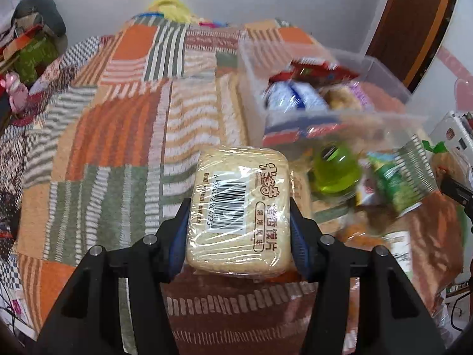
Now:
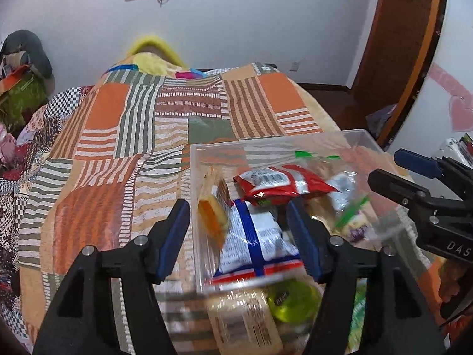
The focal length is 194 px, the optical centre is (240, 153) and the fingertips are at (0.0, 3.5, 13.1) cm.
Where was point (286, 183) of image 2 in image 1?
[321, 62]
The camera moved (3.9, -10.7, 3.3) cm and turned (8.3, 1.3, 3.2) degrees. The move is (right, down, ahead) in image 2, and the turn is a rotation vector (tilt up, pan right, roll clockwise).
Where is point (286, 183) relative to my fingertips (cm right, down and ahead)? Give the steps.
Match in image 1: (321, 62)
Lens distortion: too large to triangulate
Depth by eye ≈ 17.1 cm
Right of the camera ≈ 4.2 cm
Down from the camera ≈ 2.7 cm
Offset = (right, down, depth) - fingertips = (4.2, 2.7, 17.1) - (0.0, 3.5, 13.1) = (4.2, -0.8, 4.0) cm
Would the fingertips close on that exact spot? no
